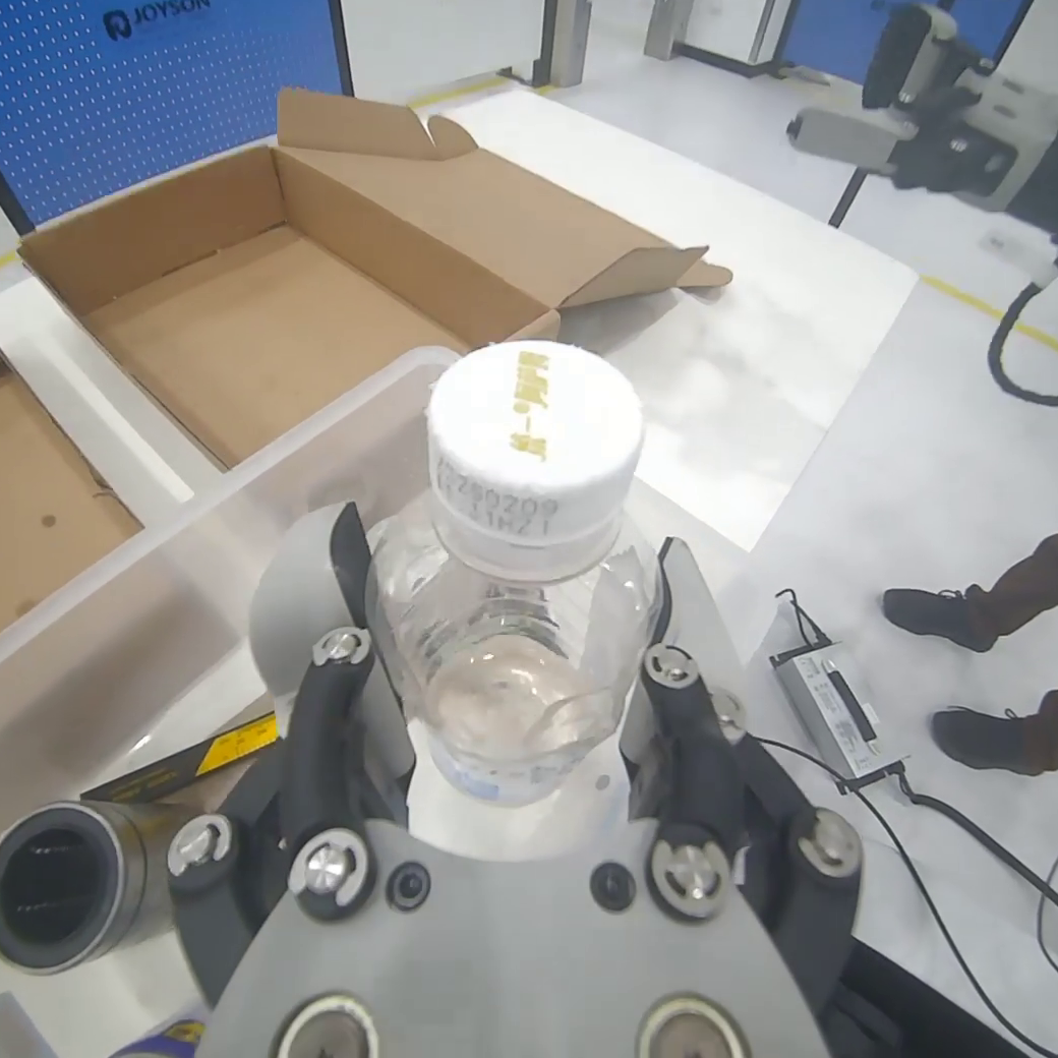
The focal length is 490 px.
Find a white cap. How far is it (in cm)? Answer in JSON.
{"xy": [535, 429], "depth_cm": 7.7}
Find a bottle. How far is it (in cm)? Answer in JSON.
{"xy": [513, 597], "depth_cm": 9.4}
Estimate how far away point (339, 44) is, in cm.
195.3
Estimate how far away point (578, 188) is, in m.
0.533
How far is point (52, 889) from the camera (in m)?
0.150
